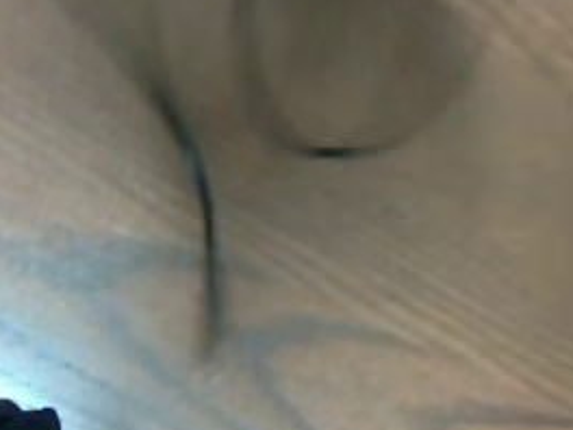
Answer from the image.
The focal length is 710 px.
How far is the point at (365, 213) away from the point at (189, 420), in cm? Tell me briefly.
Around 13.5 centimetres.
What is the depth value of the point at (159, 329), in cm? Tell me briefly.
35.0 centimetres.
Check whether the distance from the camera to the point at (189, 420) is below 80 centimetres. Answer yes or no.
Yes.
